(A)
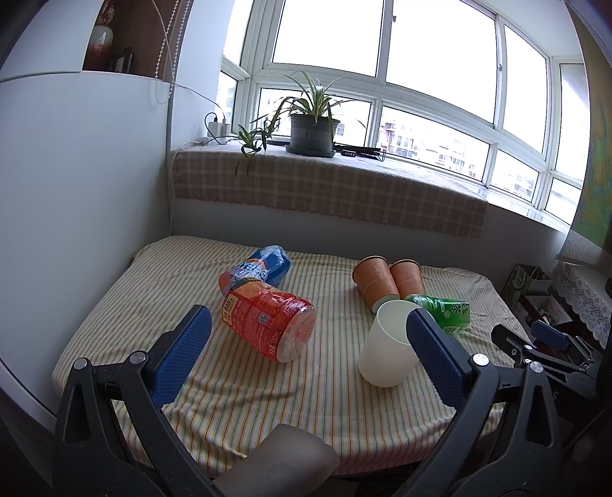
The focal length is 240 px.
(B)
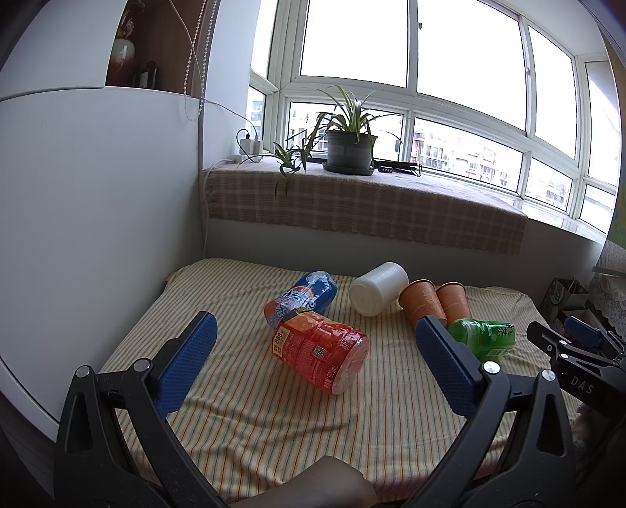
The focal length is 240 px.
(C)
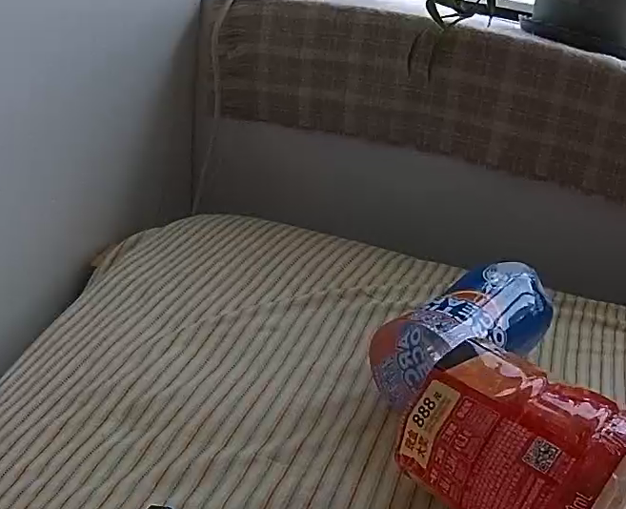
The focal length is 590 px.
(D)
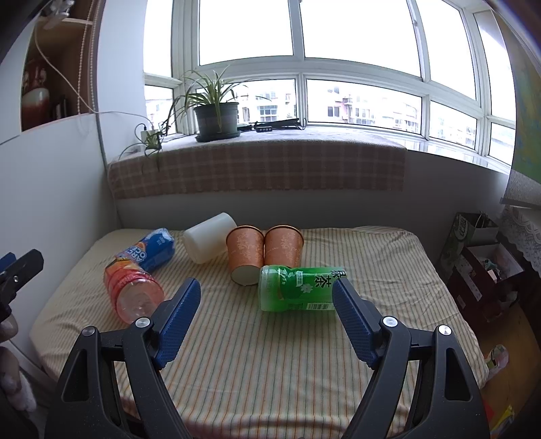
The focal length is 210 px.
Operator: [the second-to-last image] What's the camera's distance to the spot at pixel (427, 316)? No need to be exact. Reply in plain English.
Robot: The camera is 30 centimeters from the spot at pixel (427, 316).
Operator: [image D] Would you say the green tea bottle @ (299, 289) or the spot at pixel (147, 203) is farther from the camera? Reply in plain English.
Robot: The spot at pixel (147, 203) lies farther out.
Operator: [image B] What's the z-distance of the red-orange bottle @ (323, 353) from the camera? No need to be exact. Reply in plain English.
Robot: I'd say 23 centimeters.
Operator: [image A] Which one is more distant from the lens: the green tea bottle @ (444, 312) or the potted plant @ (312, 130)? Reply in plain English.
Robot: I think the potted plant.
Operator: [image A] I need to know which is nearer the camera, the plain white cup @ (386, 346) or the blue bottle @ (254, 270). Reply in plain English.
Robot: The plain white cup, by the look of it.
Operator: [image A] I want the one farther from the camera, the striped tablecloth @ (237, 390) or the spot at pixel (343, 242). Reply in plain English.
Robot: Looks like the spot at pixel (343, 242).
